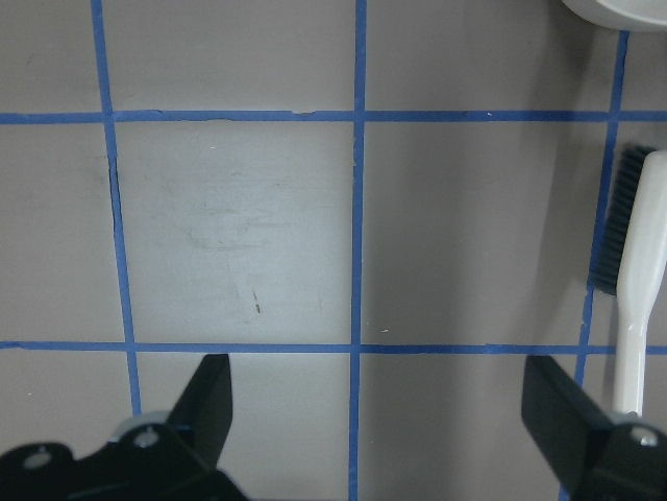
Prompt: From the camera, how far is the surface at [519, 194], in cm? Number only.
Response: 47.9

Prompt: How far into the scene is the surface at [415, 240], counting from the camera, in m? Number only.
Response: 0.491

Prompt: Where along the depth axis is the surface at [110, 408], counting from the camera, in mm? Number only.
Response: 536

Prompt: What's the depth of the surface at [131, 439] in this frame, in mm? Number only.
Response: 95

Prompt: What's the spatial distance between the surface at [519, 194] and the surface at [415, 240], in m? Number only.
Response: 0.111

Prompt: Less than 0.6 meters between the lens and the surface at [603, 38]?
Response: Yes.

